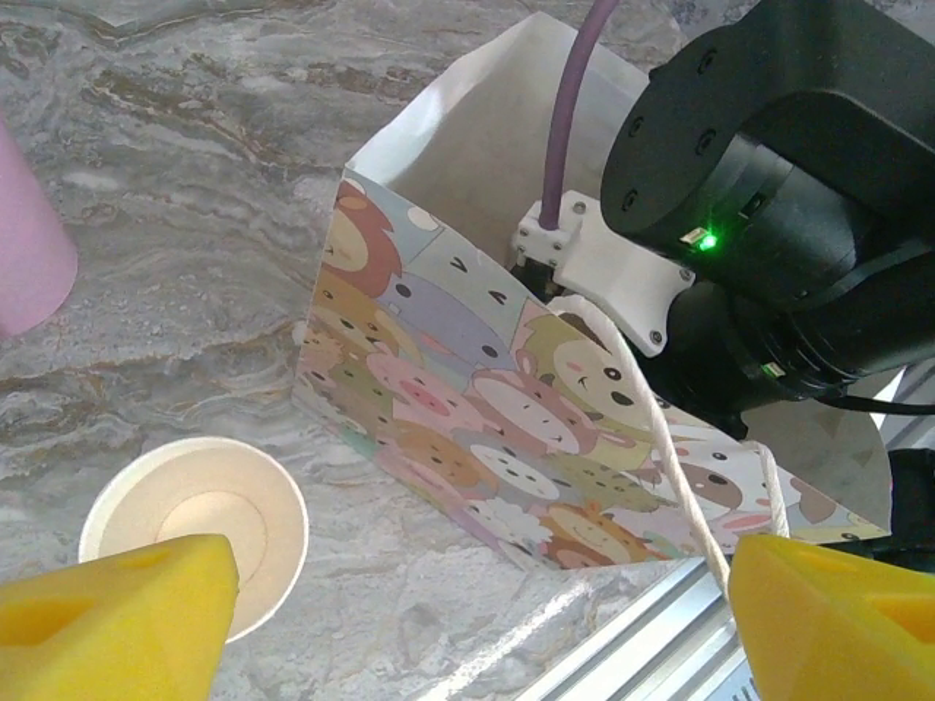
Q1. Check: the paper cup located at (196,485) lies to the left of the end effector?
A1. Yep

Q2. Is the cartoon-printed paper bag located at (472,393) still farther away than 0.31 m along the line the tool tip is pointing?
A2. Nope

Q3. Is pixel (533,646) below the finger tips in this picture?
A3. Yep

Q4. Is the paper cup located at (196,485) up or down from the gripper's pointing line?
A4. down

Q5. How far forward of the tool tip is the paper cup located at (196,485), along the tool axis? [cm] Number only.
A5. 18.2

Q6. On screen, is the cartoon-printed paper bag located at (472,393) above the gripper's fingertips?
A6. Yep

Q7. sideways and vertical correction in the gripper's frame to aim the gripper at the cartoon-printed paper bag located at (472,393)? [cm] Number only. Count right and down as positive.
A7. -0.4, 4.7

